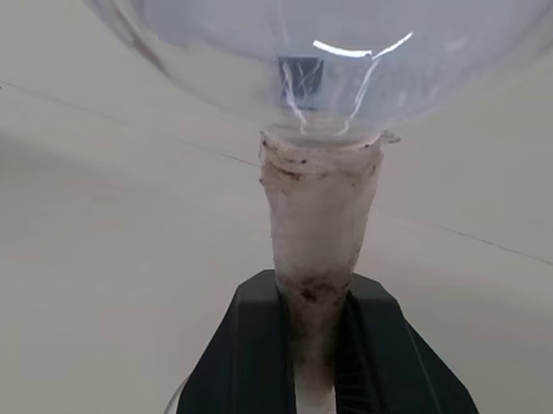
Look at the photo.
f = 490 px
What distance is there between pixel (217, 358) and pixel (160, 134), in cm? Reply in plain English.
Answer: 19.0 centimetres or so.
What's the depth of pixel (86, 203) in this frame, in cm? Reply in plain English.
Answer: Maybe 19.6 centimetres.
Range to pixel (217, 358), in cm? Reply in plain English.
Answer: Around 6.9 centimetres.
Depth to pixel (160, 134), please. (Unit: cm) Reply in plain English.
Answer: 24.3 centimetres.
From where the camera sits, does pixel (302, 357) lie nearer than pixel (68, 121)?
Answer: yes
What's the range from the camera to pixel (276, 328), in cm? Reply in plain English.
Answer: About 7.3 centimetres from the camera.
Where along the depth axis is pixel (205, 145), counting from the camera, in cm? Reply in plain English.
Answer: Approximately 23.4 centimetres.
